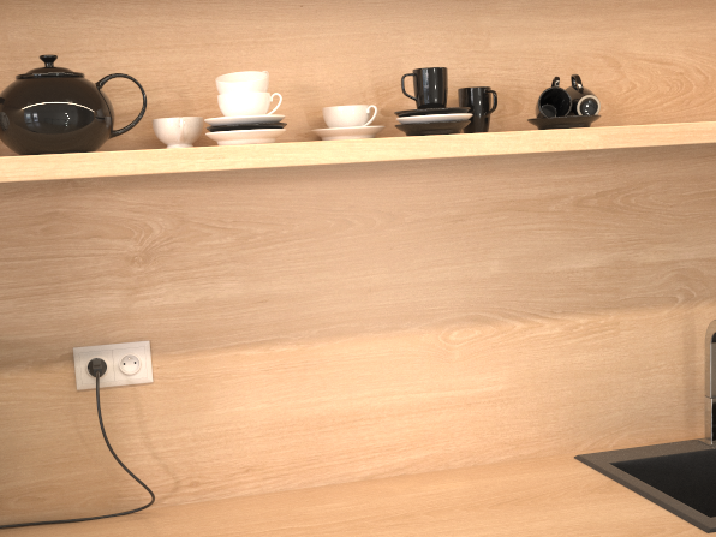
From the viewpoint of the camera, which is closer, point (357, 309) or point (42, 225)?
point (42, 225)

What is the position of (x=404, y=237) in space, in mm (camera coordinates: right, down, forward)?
(96, -64, 2206)

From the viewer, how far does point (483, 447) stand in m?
2.30

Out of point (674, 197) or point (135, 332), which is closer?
point (135, 332)

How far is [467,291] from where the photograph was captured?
7.39ft

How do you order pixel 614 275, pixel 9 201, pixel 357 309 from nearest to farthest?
pixel 9 201, pixel 357 309, pixel 614 275

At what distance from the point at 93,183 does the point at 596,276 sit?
108cm

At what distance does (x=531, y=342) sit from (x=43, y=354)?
101 cm

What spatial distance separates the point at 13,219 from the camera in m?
2.00

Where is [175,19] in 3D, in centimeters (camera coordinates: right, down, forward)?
(-35, -47, 205)

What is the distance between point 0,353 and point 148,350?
0.90ft

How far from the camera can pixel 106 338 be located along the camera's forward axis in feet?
6.78

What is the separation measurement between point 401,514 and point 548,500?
0.29 m

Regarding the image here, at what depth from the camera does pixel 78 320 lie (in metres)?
2.05

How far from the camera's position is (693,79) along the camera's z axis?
7.70 ft

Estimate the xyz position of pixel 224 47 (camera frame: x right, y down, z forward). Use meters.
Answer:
(-0.26, -0.42, 2.08)

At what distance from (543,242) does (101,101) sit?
3.20 ft

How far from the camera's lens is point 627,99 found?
2311 millimetres

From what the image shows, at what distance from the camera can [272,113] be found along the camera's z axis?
75.8 inches

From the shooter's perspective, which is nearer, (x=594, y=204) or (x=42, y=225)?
(x=42, y=225)

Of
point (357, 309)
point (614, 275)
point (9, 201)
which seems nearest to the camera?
point (9, 201)

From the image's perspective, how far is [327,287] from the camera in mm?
2173

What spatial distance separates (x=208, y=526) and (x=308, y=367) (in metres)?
0.39
